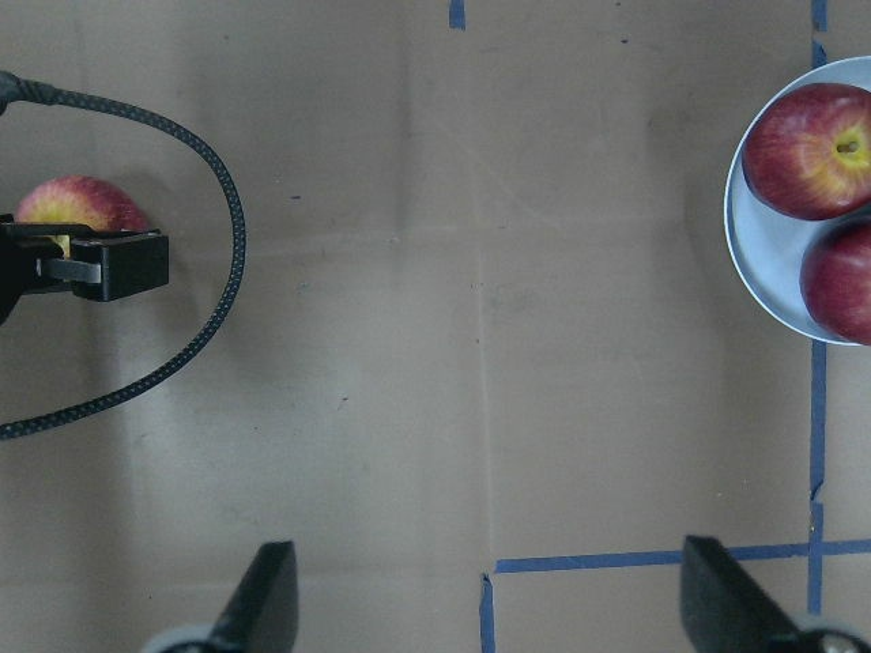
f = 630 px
left/right + up/down from the tool axis to the apple seen at (x=806, y=157)
A: left by 19 cm, up by 13 cm
B: right by 19 cm, down by 13 cm
C: right by 19 cm, up by 13 cm
D: left by 19 cm, down by 13 cm
Answer:
C
Check: the plate seen at (x=769, y=241) lies to the left of the end effector?
A: Yes
B: No
Answer:
B
What is the remaining forward travel for the fingers to reach the plate seen at (x=769, y=241)?
A: 8 cm
B: 27 cm
C: 12 cm
D: 18 cm
Answer:
B
In image space from the wrist cam, does the gripper go up or down toward the plate seen at (x=769, y=241)?
A: down
B: up
Answer:
B
